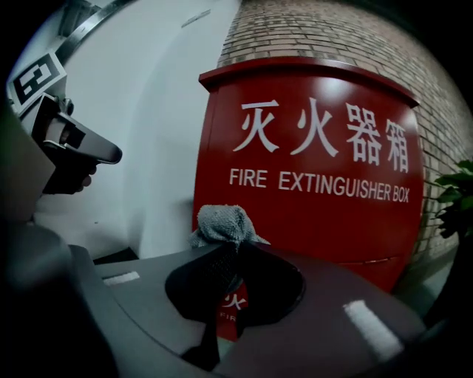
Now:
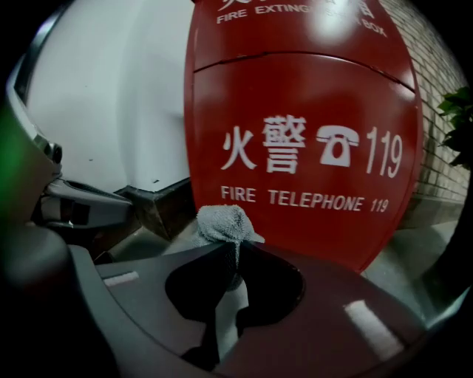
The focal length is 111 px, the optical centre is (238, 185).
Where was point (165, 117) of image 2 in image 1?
[173, 206]
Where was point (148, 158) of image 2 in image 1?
[154, 248]
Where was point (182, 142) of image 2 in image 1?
[186, 224]
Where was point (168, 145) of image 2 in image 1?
[173, 232]
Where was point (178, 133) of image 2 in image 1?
[183, 218]
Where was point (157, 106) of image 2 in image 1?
[165, 198]
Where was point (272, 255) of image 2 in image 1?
on the gripper
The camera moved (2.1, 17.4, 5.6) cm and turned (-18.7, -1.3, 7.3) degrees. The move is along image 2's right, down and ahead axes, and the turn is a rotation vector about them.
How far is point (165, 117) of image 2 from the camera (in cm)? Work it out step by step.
In image 1: (173, 206)
Lens distortion: too large to triangulate
Estimated depth ≈ 24.5 cm
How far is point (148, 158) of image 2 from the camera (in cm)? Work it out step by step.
In image 1: (154, 248)
Lens distortion: too large to triangulate
Estimated depth ≈ 22.1 cm
